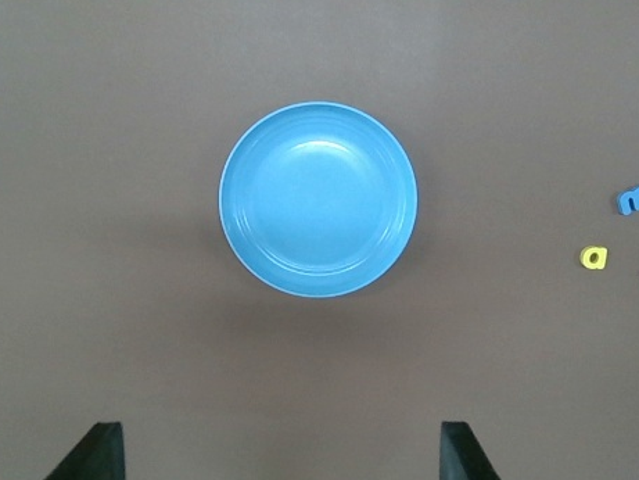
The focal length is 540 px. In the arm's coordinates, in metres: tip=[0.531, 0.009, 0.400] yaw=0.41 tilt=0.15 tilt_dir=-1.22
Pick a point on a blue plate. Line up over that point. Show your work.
Blue plate: pixel (318, 197)
Where the gripper would land: (310, 200)
Offset right in the image ≈ 0.009 m
Offset up in the image ≈ 0.003 m
Image right, in the arm's axes = (cos(yaw), sin(yaw)) = (cos(0.41), sin(0.41)) = (0.917, 0.399)
Image up, in the arm's axes = (-sin(yaw), cos(yaw)) = (-0.399, 0.917)
Move = offset right × image right + offset up × image up = 0.009 × (0.917, 0.399) + 0.003 × (-0.399, 0.917) = (0.007, 0.006) m
Goal = tip + move = (0.531, 0.009) + (0.007, 0.006) = (0.538, 0.015) m
Distance to move = √(0.007² + 0.006²) = 0.009 m
Lined up already (within 0.02 m)? 0.009 < 0.02, so yes
